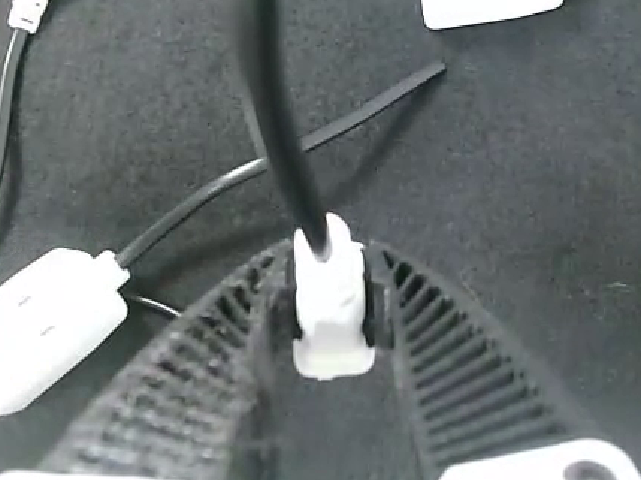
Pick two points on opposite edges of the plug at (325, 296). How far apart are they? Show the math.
Physical size ≈ 1.2 cm
Endpoints: (296, 300), (363, 293)
Size in pixels = √((363 − 296)² + (300 − 293)²) = 67 px
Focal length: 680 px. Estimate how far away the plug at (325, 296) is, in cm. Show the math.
Distance from the camera = focal length × physical size ÷ size in pixels = 680 × 1.2 ÷ 67 = 12.2 cm
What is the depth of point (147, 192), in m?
0.230
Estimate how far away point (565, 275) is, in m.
0.210
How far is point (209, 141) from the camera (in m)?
0.233
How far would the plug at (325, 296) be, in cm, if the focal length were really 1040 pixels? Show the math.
Distance from the camera = focal length × physical size ÷ size in pixels = 1040 × 1.2 ÷ 67 = 18.6 cm
